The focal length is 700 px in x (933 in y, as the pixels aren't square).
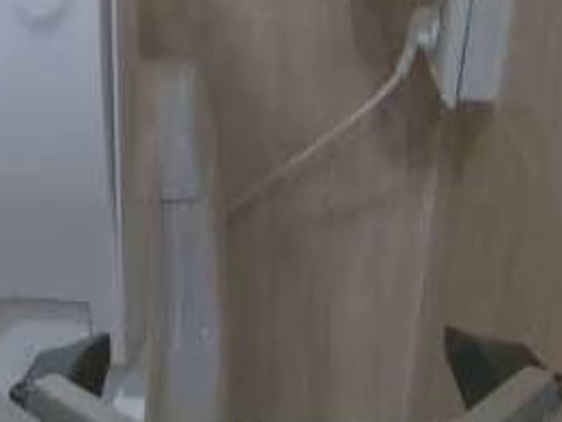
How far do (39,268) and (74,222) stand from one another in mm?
34

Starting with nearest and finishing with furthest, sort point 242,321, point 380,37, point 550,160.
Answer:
point 550,160 < point 380,37 < point 242,321

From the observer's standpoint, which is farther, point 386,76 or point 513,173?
point 386,76

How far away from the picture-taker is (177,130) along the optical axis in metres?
0.552

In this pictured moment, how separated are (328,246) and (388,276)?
0.072 m

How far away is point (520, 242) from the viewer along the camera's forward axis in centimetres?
54.4

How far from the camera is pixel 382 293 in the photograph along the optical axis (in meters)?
0.790

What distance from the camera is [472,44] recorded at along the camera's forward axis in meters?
0.567

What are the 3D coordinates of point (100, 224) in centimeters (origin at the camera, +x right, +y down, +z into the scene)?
(-10.0, 0.5, 38.6)

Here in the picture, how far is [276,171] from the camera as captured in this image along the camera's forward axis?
0.751 meters

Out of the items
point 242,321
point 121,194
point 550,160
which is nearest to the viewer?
point 121,194

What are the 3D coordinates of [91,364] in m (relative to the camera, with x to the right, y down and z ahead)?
(-0.051, 0.031, 0.190)

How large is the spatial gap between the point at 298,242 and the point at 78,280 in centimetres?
39.3

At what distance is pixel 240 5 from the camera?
0.698m

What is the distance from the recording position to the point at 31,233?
0.392 m

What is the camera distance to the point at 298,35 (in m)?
0.708

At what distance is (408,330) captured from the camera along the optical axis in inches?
31.68

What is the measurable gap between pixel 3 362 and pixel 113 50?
0.585 feet

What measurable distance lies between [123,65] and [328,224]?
0.422 m

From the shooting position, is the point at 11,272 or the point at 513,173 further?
the point at 513,173

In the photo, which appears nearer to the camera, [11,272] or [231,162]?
[11,272]

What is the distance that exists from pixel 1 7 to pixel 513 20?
15.20 inches

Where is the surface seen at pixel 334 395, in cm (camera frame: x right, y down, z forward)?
(6.1, 15.8, 83.0)
